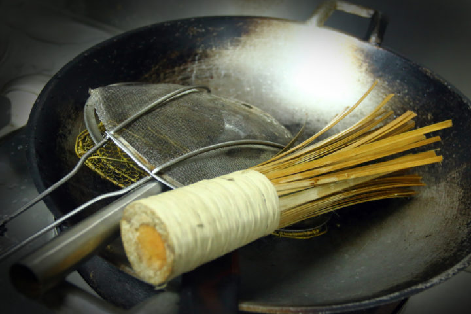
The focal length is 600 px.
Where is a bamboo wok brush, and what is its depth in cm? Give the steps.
Location: (277, 193)
Edge pixels: (125, 250), (450, 125)
Span in the image = √((450 - 125)² + (250 - 125)²) = 348 px
Physical span ≈ 24.8 cm
Distance = focal length · physical span / span in the image = 600 · 24.8 / 348 = 42.8 cm
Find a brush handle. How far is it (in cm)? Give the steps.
Location: (197, 224)
Edge pixels: (125, 251), (276, 193)
Span in the image = √((276 - 125)² + (251 - 193)²) = 162 px
Physical span ≈ 10.3 cm
Distance = focal length · physical span / span in the image = 600 · 10.3 / 162 = 38.1 cm
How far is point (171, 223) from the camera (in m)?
0.369
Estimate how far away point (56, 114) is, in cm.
50.3
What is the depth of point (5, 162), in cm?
60.8
